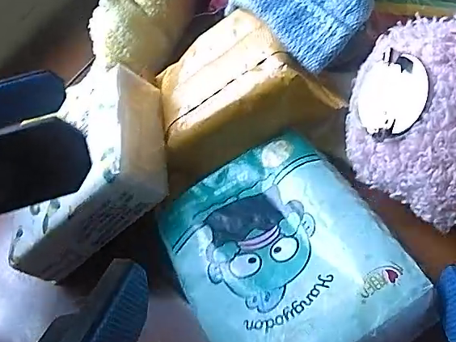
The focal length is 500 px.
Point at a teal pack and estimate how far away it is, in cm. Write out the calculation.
Position in the image: (297, 274)
Endpoints: (201, 329), (381, 219)
Apparent size = sqrt((381 - 201)^2 + (329 - 219)^2) = 211 px
Real size ≈ 5.6 cm
Depth = focal length * real size / apparent size = 500 * 5.6 / 211 = 13.3 cm
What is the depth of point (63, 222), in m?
0.15
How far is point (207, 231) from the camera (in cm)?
14.2
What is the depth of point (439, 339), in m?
0.12
